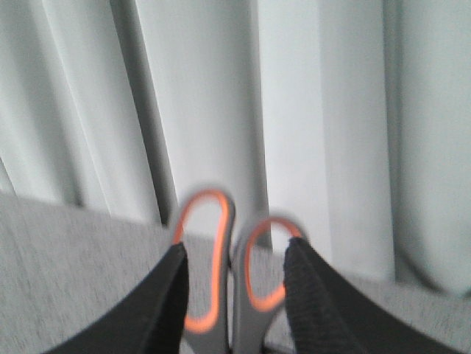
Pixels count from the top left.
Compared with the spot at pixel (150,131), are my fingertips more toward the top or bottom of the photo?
bottom
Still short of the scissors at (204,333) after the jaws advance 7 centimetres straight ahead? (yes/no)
no
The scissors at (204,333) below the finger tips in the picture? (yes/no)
yes
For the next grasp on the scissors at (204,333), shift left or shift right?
left
